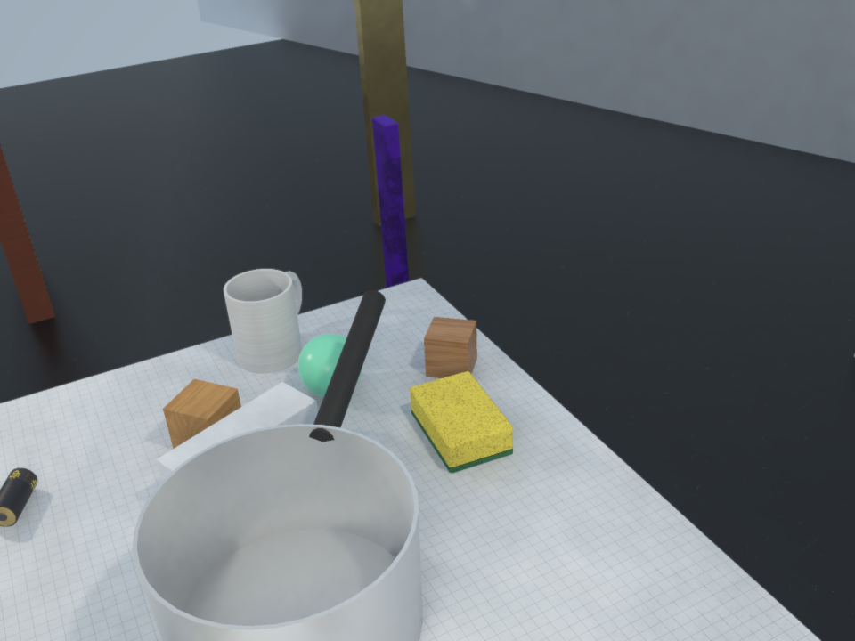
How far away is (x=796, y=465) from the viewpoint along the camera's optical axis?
6.260ft

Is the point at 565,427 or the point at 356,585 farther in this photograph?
the point at 565,427

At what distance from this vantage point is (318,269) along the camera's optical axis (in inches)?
108.80

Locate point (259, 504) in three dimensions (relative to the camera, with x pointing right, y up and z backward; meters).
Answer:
(-0.140, -0.154, -0.740)

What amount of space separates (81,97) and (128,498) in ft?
13.357

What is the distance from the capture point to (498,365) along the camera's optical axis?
0.965m

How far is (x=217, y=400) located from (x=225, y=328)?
1687 mm

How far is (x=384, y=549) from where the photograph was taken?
0.741m

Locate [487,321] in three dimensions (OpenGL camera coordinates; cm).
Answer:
(16.7, -0.4, -245.6)

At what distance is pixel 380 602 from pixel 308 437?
0.174m

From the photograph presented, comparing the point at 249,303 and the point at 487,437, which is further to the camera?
the point at 249,303

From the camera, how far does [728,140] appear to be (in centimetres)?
350.5

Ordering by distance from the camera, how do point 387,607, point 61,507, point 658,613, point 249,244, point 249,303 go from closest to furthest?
point 387,607
point 658,613
point 61,507
point 249,303
point 249,244

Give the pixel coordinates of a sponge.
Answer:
(461, 421)

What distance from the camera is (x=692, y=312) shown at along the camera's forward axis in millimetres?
2448

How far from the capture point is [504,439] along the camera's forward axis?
826 millimetres

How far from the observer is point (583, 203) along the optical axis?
307.5 centimetres

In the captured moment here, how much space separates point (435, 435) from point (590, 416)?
1307mm

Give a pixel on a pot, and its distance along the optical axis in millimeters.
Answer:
(288,530), 763 millimeters
